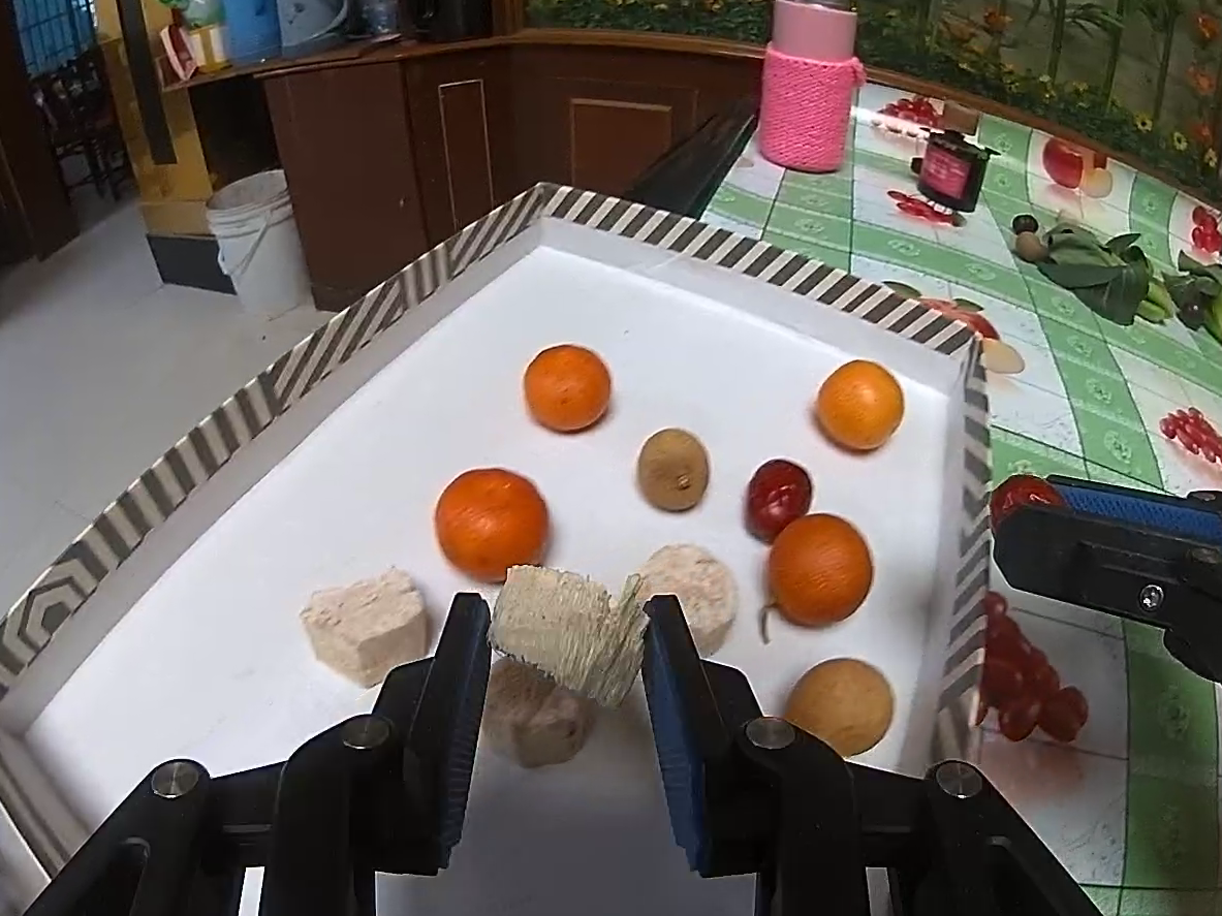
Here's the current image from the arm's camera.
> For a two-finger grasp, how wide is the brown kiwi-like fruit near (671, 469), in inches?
0.9 inches
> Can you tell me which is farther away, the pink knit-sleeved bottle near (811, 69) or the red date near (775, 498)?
the pink knit-sleeved bottle
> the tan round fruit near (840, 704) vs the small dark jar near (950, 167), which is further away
the small dark jar
